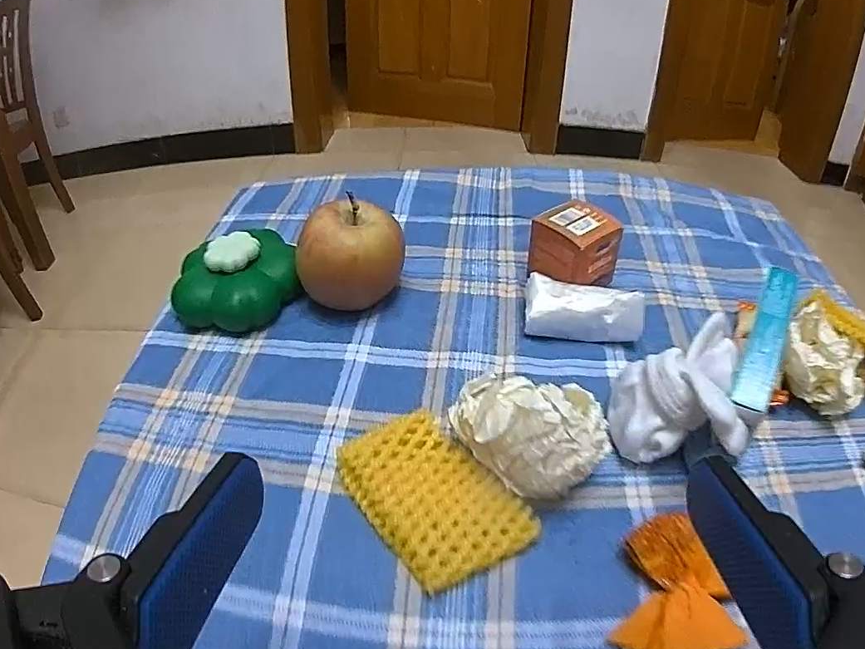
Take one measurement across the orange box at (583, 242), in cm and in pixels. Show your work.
Real span: about 5.7 cm
Opposite edges: (531, 232), (617, 250)
Span in pixels = sqrt((617 - 531)^2 + (250 - 232)^2) = 88 px
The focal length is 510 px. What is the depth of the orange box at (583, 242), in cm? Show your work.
Depth = focal length * real span / span in pixels = 510 * 5.7 / 88 = 33.0 cm
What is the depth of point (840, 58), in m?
1.608
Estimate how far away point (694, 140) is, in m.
2.179
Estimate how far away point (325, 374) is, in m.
0.273
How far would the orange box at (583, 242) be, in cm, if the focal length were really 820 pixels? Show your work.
Depth = focal length * real span / span in pixels = 820 * 5.7 / 88 = 53.1 cm
